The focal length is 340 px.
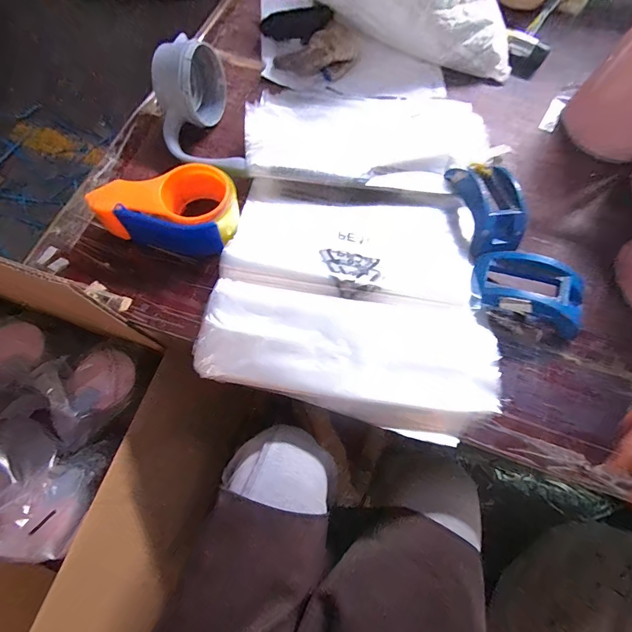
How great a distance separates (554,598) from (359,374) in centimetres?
64.9

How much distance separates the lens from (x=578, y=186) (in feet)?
1.62

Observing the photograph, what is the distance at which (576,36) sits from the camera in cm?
63.2

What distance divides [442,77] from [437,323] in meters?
0.43

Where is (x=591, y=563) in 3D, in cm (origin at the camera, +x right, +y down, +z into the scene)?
(47.2, 42.4, 60.0)

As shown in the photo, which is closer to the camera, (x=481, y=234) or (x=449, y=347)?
(x=449, y=347)

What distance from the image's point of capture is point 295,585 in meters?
0.35

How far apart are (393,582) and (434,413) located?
7.84 inches

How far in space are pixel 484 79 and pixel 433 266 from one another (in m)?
0.38

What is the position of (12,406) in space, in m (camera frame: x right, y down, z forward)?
(-0.401, 0.120, 0.443)

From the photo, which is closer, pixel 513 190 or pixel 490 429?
pixel 490 429

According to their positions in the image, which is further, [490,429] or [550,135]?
[550,135]

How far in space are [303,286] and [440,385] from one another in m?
0.19

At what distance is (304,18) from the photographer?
0.58m

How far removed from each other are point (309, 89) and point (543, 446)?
57.4cm

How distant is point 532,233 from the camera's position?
1.534ft

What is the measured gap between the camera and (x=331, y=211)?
457 millimetres

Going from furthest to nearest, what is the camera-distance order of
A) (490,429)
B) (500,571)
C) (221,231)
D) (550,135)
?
(500,571)
(550,135)
(221,231)
(490,429)

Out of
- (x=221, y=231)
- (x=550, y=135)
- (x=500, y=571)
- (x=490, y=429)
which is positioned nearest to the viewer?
(x=490, y=429)

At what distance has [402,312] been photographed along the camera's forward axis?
388 millimetres

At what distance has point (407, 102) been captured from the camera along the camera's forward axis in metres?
0.54

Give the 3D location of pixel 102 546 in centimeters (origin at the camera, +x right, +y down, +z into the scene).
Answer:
(-28.8, 31.0, 45.5)

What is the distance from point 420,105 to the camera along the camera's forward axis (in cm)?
53.7
